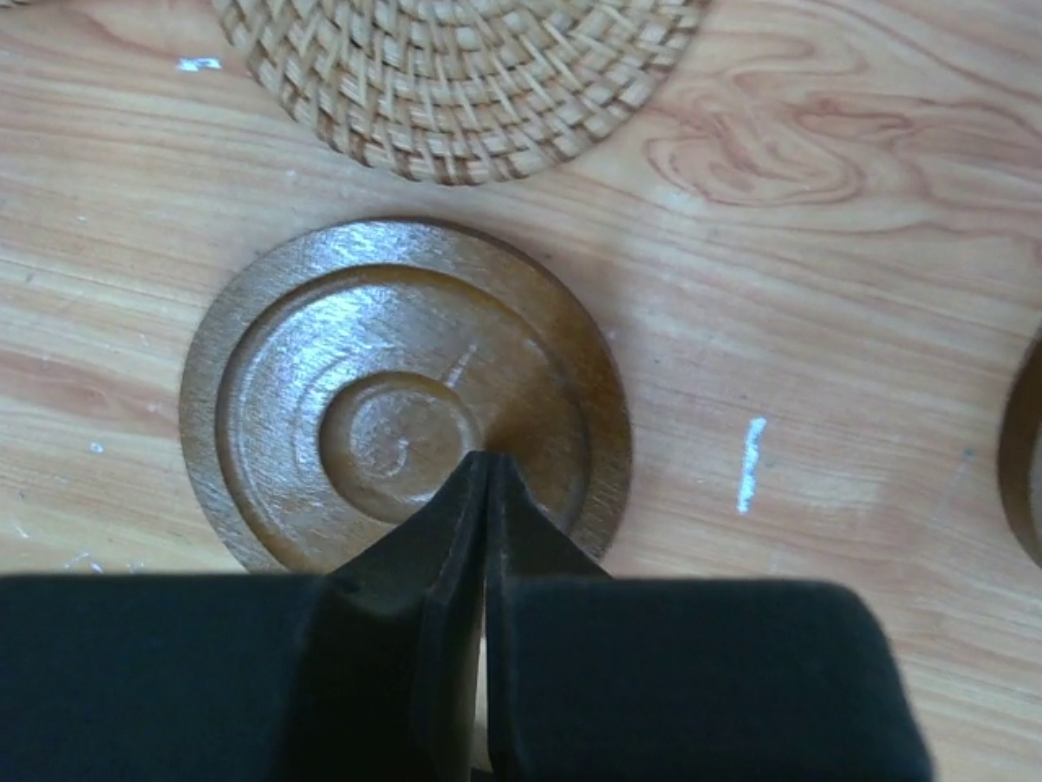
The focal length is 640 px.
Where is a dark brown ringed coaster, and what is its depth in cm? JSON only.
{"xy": [375, 351], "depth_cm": 14.6}
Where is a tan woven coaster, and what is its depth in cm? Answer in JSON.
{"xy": [443, 90], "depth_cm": 13.0}
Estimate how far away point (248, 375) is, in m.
0.150
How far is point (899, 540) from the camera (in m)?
0.159
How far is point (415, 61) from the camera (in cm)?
12.8
